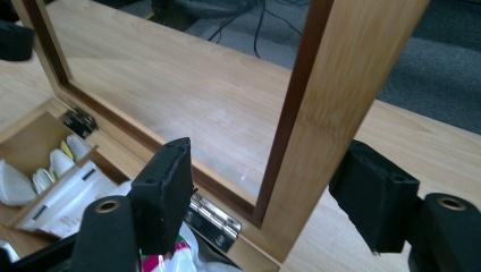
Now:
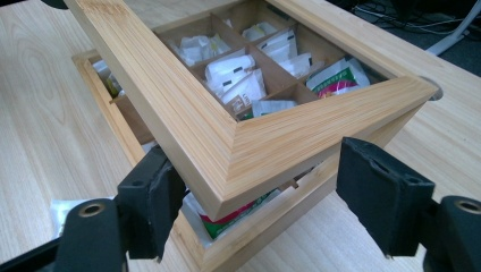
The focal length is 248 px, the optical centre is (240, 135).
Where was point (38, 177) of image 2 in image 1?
out of view
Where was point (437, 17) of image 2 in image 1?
out of view
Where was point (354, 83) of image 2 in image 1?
[180, 243]
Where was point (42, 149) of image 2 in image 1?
out of view
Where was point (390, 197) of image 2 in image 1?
on the gripper
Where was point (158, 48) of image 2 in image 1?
out of view
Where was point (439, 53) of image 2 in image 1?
hidden
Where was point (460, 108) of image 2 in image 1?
hidden
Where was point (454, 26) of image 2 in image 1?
out of view
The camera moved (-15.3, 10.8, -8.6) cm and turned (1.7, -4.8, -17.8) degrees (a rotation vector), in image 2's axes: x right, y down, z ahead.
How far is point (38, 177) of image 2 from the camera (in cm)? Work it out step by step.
Match in image 1: out of view, so can't triangulate
Depth by eye ≈ 23.7 cm
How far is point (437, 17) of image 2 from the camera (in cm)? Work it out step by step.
Match in image 1: out of view, so can't triangulate
Depth by eye ≈ 169.0 cm
